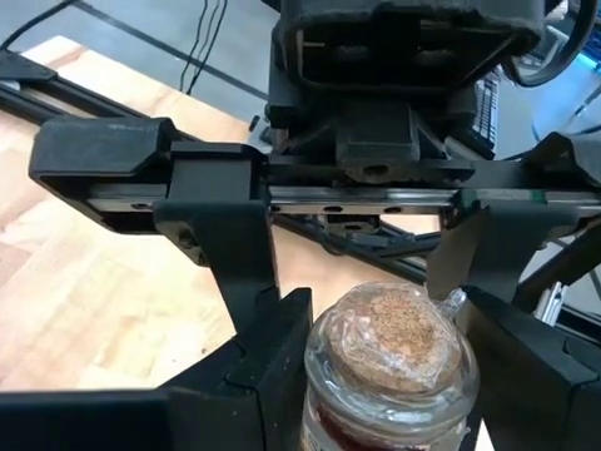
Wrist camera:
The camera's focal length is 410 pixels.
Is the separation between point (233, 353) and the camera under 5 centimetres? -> No.
